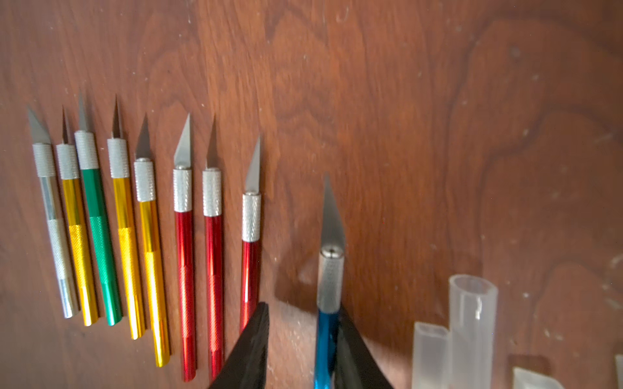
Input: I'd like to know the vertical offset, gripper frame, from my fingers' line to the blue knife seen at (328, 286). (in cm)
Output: 1.2 cm up.
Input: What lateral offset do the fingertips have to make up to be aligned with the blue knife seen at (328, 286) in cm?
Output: 1.1 cm right.
